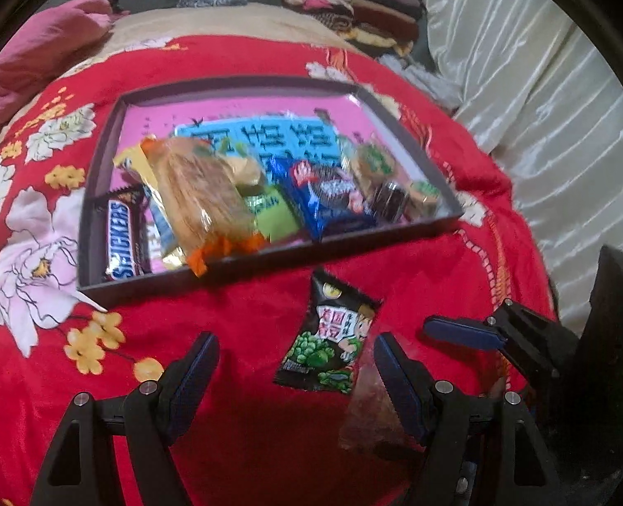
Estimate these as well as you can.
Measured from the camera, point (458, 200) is 0.21 m away.
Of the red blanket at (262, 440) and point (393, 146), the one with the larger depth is point (393, 146).
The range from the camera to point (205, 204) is 0.12 m.
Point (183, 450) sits 0.09 m from the camera.
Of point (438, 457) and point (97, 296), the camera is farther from point (97, 296).
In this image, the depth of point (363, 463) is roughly 0.12 m.
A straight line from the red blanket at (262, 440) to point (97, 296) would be 0.12 m long.
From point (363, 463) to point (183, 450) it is 0.11 m.
